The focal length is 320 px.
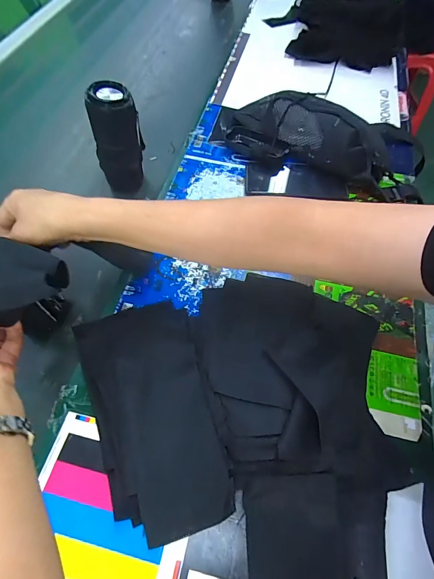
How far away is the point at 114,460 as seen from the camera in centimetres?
30.2

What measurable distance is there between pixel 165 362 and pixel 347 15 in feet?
2.46

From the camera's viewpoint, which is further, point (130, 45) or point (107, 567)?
point (130, 45)

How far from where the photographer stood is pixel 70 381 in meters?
0.37

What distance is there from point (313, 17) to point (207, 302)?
631 millimetres

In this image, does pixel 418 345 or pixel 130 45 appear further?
pixel 130 45

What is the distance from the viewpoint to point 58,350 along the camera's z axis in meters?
0.40

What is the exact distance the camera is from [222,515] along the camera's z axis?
280 millimetres

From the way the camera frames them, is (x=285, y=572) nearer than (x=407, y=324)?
Yes

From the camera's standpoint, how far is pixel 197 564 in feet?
0.93

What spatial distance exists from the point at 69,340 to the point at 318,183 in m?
0.43

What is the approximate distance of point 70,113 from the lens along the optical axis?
1.978 ft

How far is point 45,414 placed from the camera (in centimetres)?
35.1

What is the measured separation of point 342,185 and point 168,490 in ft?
1.55

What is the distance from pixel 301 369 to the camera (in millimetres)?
326

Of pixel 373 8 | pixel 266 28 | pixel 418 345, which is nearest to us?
pixel 418 345

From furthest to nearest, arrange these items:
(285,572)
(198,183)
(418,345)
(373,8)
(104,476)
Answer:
(373,8) > (198,183) > (418,345) > (104,476) > (285,572)

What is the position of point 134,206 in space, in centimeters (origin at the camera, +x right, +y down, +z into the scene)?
(-7.8, -7.8, 29.7)

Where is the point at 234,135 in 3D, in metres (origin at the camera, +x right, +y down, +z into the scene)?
(0.030, -0.266, 0.548)

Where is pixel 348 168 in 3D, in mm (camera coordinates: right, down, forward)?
(202, -186, 487)

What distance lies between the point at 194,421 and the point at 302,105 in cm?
49.4

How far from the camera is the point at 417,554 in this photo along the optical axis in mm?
242

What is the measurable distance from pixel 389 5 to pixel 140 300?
77.3cm
